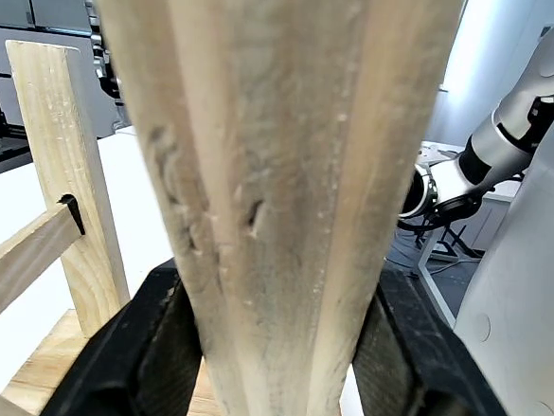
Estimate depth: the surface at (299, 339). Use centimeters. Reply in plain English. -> Close to 6 cm.
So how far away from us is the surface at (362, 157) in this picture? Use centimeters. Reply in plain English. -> About 5 cm from the camera.
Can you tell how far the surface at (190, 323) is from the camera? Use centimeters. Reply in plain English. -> 7 cm, roughly.
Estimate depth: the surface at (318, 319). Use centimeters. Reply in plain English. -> Roughly 6 cm.
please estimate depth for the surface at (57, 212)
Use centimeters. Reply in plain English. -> Its depth is about 19 cm.
